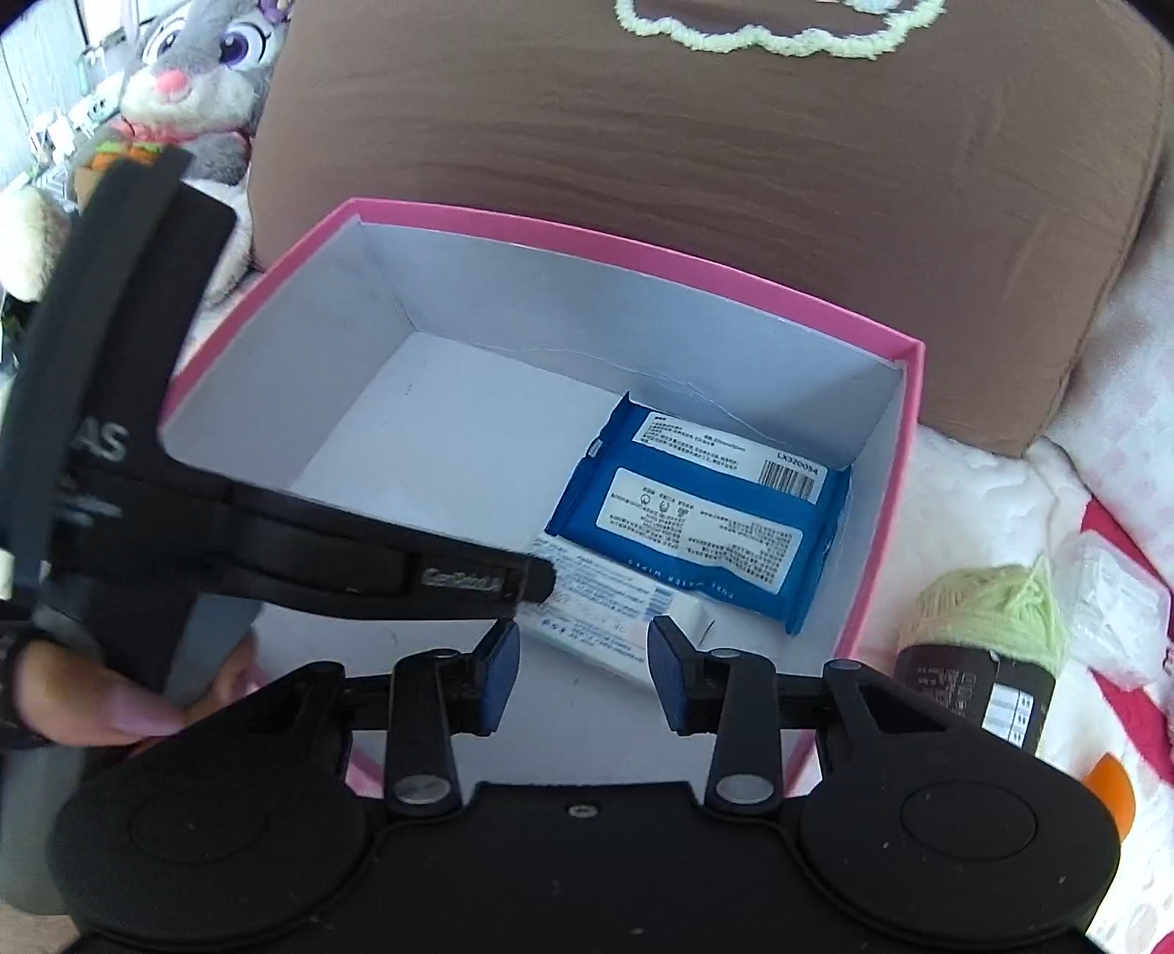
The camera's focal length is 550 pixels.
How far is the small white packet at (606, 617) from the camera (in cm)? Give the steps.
Physical size ~ 4.4 cm
Endpoints: (588, 661), (628, 568)
Size in pixels = sqrt((628 - 588)**2 + (661 - 568)**2) = 101 px
Depth = focal length * physical size / size in pixels = 550 * 4.4 / 101 = 24.0 cm
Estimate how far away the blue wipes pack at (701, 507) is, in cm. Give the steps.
Physical size ~ 7.4 cm
Endpoints: (670, 585), (731, 434)
Size in pixels = sqrt((731 - 670)**2 + (585 - 434)**2) = 163 px
Depth = focal length * physical size / size in pixels = 550 * 7.4 / 163 = 25.0 cm
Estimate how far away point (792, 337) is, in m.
0.192
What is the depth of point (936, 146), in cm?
14.7
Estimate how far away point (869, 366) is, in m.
0.182
